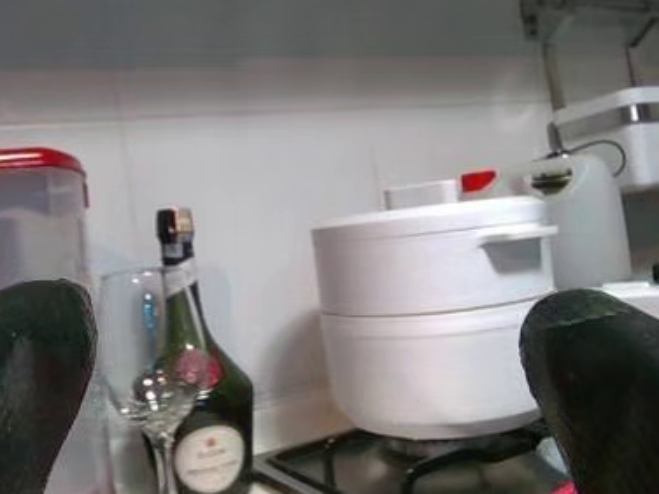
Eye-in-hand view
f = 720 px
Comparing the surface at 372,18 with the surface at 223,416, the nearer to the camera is the surface at 223,416.
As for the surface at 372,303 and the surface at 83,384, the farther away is the surface at 372,303.
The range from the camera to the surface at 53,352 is 8 centimetres.
